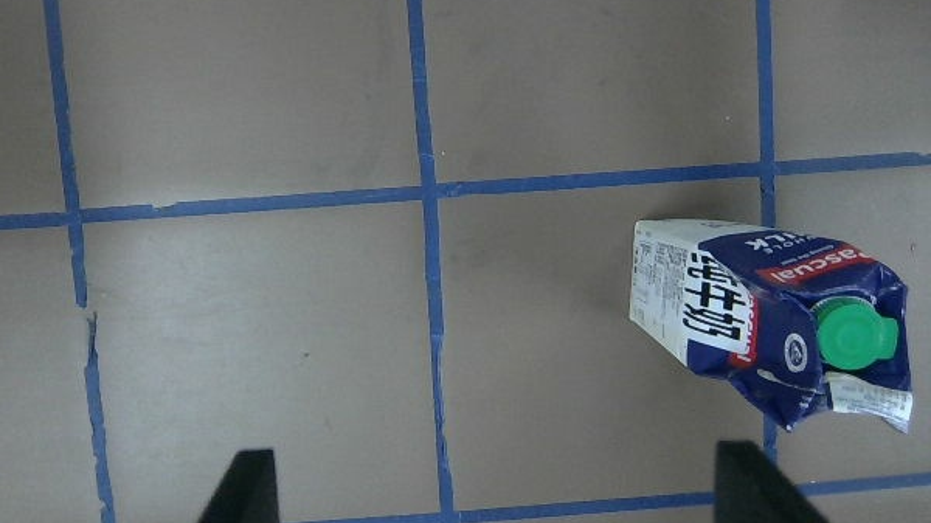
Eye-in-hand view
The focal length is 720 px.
Q: lateral offset of the blue-and-white milk carton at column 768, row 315 from the end effector's fingertips. Use centimetres.
Answer:
15.0 centimetres right
How deep is the blue-and-white milk carton relative to the fingertips, in the gripper's pointing direction? Use centimetres.
Answer:
about 19.4 centimetres
